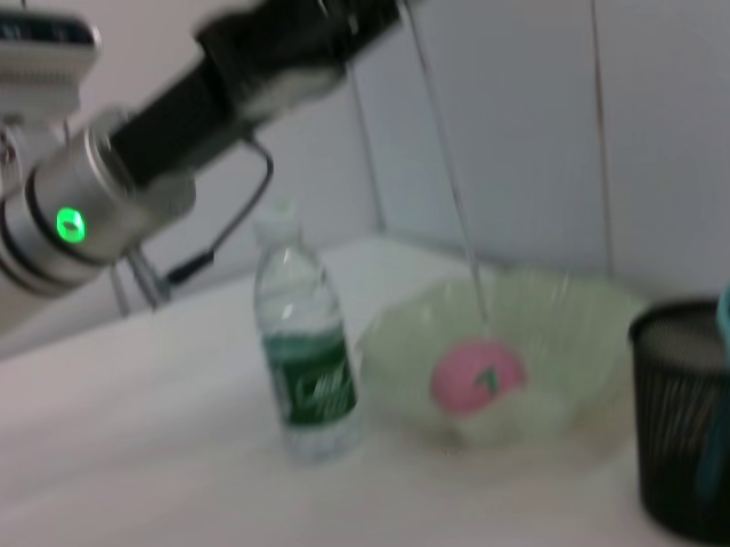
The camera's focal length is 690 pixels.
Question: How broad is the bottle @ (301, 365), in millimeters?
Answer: 59 mm

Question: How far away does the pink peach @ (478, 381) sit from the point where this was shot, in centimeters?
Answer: 47 cm

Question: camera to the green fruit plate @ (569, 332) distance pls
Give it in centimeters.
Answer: 56 cm

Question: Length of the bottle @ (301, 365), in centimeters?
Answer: 18 cm

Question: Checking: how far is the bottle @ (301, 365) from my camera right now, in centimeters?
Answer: 47 cm

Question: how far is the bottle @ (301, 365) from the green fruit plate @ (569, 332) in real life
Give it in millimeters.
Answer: 231 mm

